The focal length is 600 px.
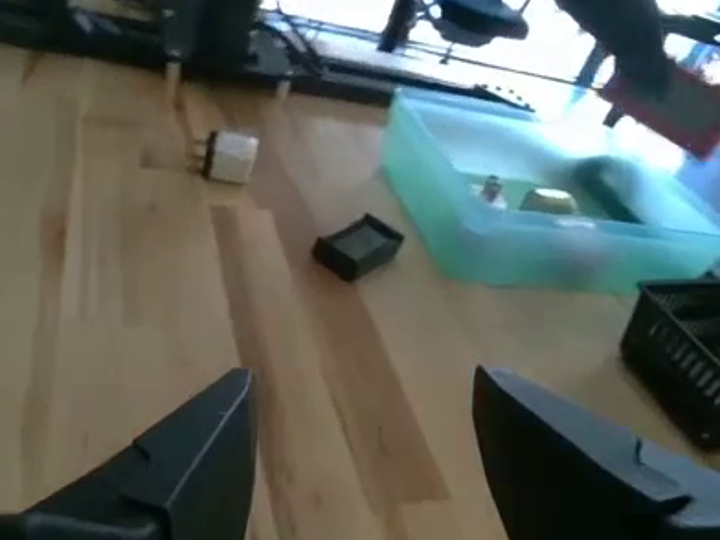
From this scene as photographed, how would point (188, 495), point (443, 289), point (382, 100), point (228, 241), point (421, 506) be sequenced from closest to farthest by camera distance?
1. point (188, 495)
2. point (421, 506)
3. point (228, 241)
4. point (443, 289)
5. point (382, 100)

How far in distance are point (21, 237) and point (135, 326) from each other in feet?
0.30

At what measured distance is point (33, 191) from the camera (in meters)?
0.36

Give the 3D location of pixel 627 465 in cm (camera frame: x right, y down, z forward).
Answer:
(3.1, 2.3, 7.0)

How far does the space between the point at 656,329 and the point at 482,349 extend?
11.3 centimetres

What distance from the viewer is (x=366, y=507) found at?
0.26m

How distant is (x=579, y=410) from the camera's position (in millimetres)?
87

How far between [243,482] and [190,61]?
1.721ft

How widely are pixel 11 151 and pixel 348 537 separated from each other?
0.33 metres

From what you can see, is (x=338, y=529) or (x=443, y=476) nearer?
(x=338, y=529)

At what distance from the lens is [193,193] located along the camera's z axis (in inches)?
16.19

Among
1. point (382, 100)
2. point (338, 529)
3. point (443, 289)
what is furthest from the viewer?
point (382, 100)

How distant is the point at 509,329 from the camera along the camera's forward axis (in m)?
0.41

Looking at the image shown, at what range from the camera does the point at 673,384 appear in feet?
1.25

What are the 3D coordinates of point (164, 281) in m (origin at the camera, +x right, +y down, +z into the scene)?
(-0.112, 0.007, 0.333)

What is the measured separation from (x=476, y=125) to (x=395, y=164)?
0.342ft

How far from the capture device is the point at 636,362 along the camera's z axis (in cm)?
40.7

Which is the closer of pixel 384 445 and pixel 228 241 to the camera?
pixel 384 445

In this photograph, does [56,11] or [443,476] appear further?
[56,11]

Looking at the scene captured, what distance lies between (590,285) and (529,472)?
417mm

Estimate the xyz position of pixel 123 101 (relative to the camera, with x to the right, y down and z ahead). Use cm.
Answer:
(-19.5, -13.9, 48.1)

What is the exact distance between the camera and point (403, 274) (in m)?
0.42

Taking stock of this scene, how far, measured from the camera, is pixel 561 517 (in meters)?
0.08
